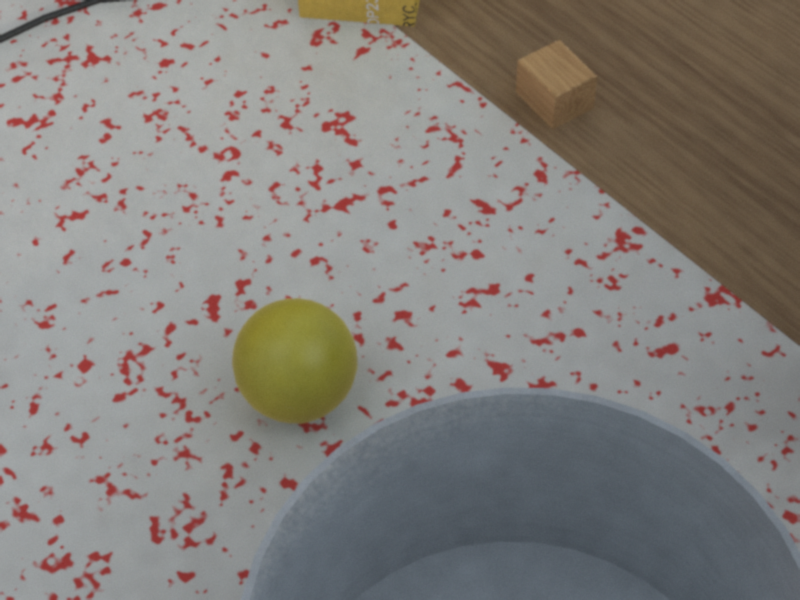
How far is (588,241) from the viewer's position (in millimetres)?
768

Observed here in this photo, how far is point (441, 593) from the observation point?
0.649 m

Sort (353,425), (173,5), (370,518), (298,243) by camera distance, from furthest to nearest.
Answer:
(173,5) → (298,243) → (353,425) → (370,518)

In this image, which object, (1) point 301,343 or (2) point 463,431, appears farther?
(1) point 301,343

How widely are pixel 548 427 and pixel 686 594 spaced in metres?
0.101

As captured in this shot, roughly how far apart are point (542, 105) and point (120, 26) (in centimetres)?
24.8

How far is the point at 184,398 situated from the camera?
717 mm

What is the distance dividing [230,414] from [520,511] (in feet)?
0.493

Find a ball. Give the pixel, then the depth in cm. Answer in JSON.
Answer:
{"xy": [294, 360], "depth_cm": 66.5}

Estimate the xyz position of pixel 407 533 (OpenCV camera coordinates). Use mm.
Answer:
(3, 97, 637)

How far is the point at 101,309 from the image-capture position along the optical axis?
74.9 centimetres

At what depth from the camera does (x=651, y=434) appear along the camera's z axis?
1.878ft

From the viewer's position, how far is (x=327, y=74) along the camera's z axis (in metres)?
0.844

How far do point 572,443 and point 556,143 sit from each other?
252 millimetres

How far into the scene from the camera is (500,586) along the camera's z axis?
25.60 inches

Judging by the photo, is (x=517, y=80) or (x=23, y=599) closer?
(x=23, y=599)

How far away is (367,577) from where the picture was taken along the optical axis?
643mm

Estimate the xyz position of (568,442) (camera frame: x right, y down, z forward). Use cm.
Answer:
(6.6, 5.6, 59.8)
